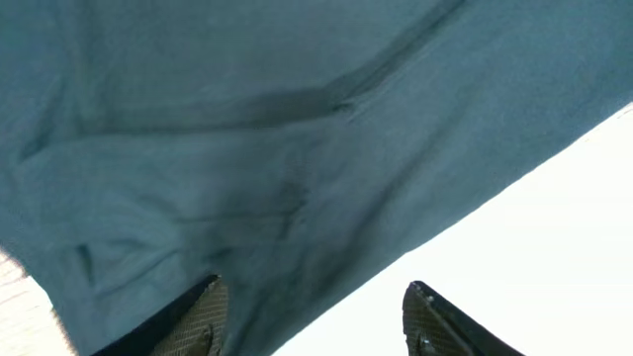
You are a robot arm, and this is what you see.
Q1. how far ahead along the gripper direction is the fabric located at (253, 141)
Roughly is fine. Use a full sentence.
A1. Along the gripper's pointing direction, the fabric located at (253, 141) lies ahead of the fingertips by 12 cm.

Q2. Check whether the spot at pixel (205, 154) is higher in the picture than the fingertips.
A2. Yes.

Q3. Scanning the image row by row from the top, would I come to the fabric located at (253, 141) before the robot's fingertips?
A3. Yes.

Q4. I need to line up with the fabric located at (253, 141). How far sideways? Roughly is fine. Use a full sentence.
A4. With respect to the gripper tips, the lateral displacement of the fabric located at (253, 141) is 4 cm left.

